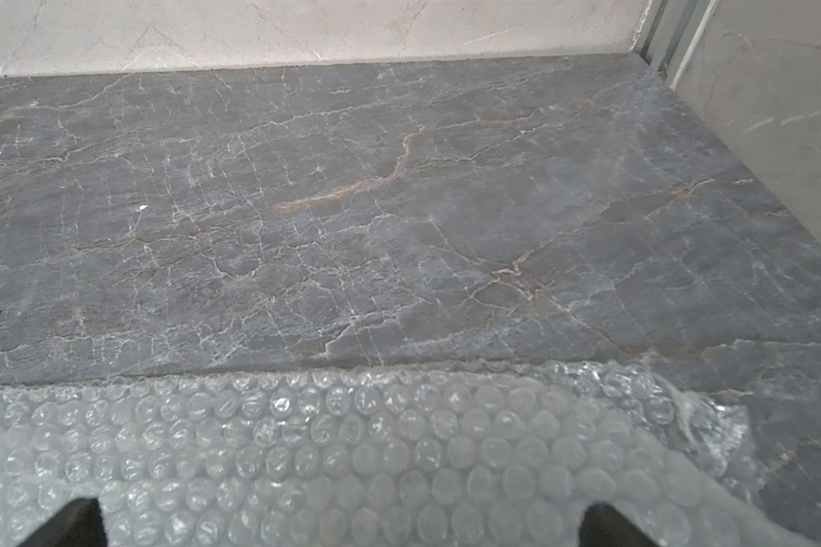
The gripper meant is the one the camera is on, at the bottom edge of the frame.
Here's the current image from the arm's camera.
[request] Horizontally speaking, is the bubble wrap @ <280, 435> right of the tool tip?
[A] Yes [B] No
[reply] [B] No
[request] Estimate how far from the lens the bubble wrap @ <280, 435> is.
[A] 61.7 centimetres [B] 34.2 centimetres [C] 18.9 centimetres
[reply] [C] 18.9 centimetres
